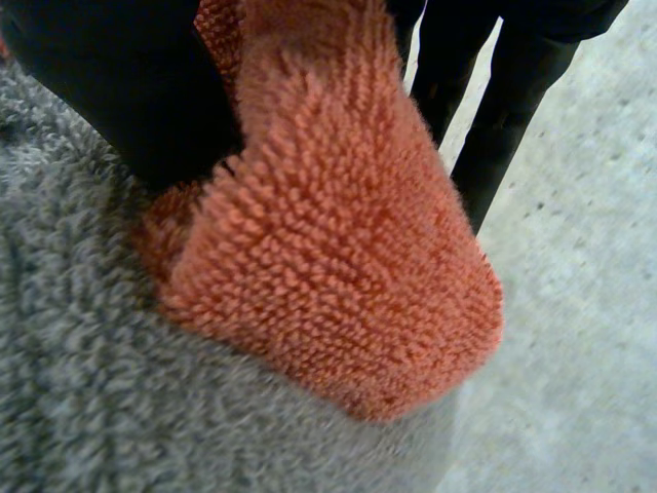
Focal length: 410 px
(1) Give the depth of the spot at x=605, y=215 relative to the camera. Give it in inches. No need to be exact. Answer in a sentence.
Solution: In this image, the depth of the spot at x=605, y=215 is roughly 19 inches.
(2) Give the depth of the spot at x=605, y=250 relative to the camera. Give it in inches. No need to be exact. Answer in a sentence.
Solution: In this image, the depth of the spot at x=605, y=250 is roughly 19 inches.
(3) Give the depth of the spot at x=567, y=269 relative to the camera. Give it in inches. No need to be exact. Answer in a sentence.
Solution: In this image, the depth of the spot at x=567, y=269 is roughly 19 inches.
